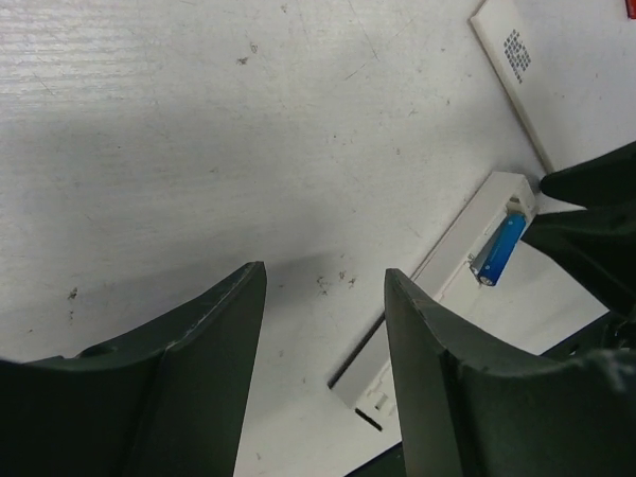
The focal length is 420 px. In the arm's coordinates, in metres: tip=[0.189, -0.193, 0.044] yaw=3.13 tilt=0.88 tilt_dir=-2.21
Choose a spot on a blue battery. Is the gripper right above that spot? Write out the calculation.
Blue battery: pixel (512, 228)
Spot straight below the gripper: (281, 254)
Gap right in the picture: about 0.127 m
Gap up in the picture: about 0.000 m
Picture right, in the arm's axes = (cos(yaw), sin(yaw)) = (cos(3.13), sin(3.13)) = (-1.000, 0.012)
Picture up, in the arm's axes = (-sin(yaw), cos(yaw)) = (-0.012, -1.000)
Move = gap right * picture right + gap up * picture up = 0.127 * (-1.000, 0.012) + 0.000 * (-0.012, -1.000) = (-0.127, 0.002) m
Target = tip + move = (0.189, -0.193) + (-0.127, 0.002) = (0.062, -0.191) m
Distance to move = sqrt((-0.127)^2 + 0.002^2) = 0.127 m
Lined up (within 0.02 m)? 0.127 >= 0.02, so no
